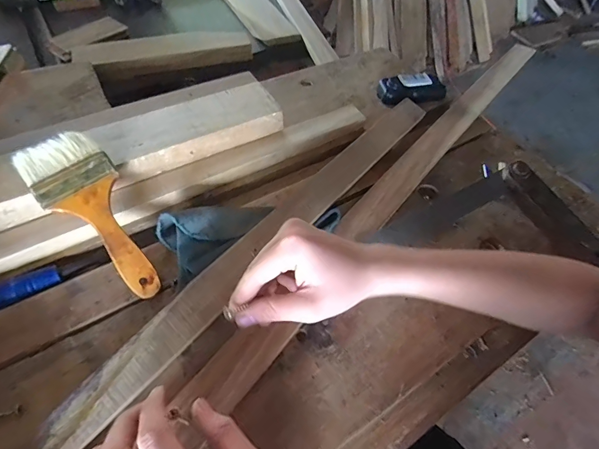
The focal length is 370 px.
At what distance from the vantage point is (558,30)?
202.5cm

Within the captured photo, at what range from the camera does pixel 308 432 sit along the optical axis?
0.312m

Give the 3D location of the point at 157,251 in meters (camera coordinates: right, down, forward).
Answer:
(-0.149, 0.027, 0.403)

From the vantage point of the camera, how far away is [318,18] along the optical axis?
6.956 ft

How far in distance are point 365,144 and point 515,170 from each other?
18.6 cm

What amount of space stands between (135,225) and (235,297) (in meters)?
0.197

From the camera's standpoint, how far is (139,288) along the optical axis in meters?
0.371

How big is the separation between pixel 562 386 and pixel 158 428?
130.2cm

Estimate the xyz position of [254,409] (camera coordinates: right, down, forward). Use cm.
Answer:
(-3.7, 15.3, 32.0)

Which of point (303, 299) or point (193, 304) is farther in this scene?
point (193, 304)

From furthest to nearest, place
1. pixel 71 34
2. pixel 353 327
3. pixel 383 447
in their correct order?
pixel 71 34 > pixel 353 327 > pixel 383 447

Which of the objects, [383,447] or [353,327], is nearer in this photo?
[383,447]

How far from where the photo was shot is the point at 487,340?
14.77 inches

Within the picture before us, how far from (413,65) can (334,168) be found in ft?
6.392

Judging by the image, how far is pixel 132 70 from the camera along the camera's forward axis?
0.679 meters

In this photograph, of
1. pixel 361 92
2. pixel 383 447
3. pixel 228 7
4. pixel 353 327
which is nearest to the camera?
pixel 383 447

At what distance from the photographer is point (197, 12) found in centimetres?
88.1

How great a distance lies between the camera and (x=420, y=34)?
199.3 cm

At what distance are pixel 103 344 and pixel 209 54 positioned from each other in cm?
57.8

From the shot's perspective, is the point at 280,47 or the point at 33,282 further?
the point at 280,47

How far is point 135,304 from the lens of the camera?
0.374 m

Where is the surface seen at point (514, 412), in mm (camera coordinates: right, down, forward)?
(640, 555, 1102)

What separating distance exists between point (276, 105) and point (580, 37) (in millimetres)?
2382
